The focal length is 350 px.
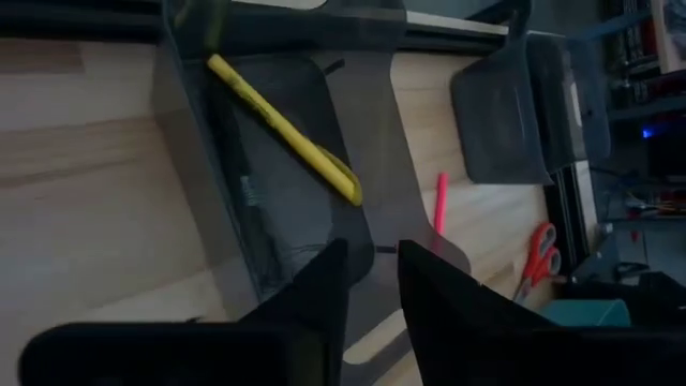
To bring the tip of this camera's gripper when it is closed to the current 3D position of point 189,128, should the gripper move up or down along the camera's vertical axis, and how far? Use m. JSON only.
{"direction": "up", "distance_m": 0.058}

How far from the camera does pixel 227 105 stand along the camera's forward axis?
0.695ft

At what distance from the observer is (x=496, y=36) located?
377mm

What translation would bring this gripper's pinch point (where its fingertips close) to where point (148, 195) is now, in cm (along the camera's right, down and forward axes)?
(-11.6, -1.9, 7.6)

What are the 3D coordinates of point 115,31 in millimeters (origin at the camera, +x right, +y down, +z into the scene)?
(-118, -84, 176)

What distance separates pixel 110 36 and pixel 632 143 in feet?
8.759

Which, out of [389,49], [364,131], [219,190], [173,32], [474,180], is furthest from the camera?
[474,180]

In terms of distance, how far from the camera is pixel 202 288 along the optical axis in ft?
0.655

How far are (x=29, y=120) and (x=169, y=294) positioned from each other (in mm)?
106

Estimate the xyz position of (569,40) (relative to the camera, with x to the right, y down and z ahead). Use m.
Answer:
(0.258, -0.179, 0.394)

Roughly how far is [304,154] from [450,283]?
178mm

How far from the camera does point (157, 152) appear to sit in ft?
0.620

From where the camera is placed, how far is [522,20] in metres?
0.381

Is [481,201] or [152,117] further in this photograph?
[481,201]

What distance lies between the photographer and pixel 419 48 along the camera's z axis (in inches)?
12.90

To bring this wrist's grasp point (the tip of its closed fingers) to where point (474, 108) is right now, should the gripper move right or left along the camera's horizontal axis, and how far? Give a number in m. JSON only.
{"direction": "right", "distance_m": 0.119}

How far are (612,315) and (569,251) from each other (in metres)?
0.093

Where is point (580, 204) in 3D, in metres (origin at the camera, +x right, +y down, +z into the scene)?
(0.355, 0.012, 0.520)

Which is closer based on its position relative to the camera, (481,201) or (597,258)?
(481,201)

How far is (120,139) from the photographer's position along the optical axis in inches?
7.05

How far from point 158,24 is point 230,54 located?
0.138ft

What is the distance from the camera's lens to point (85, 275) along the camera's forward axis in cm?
16.7

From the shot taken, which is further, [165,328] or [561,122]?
[561,122]

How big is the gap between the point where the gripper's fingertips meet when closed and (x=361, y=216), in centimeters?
16.1

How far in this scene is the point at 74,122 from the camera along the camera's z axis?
0.168 m

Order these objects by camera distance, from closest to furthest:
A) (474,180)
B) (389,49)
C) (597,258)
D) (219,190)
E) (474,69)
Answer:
(219,190)
(389,49)
(474,69)
(474,180)
(597,258)

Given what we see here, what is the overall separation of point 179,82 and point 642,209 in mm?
2646
